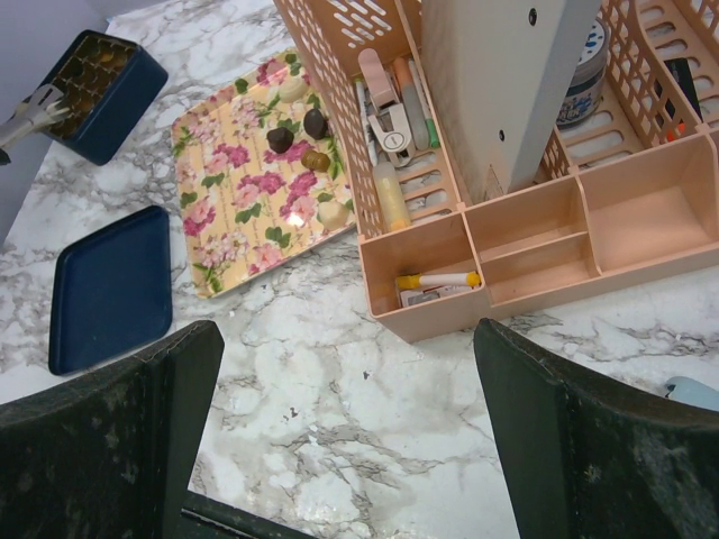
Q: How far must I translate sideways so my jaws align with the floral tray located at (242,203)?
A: left 136mm
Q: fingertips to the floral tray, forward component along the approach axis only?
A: about 318mm
